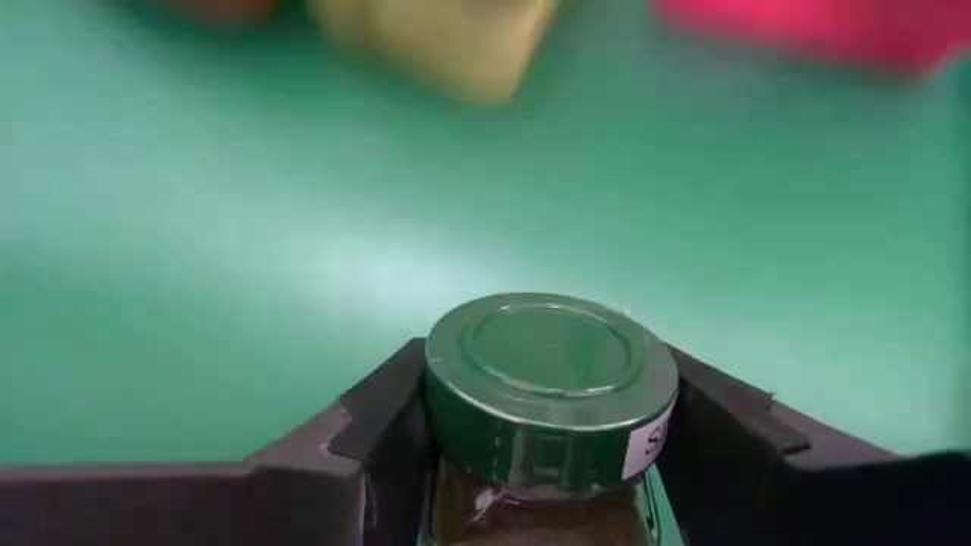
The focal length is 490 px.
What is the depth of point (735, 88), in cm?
26.4
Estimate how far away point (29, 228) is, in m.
0.220
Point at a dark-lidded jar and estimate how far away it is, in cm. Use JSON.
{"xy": [551, 387], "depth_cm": 8.0}
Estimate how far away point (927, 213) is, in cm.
25.5
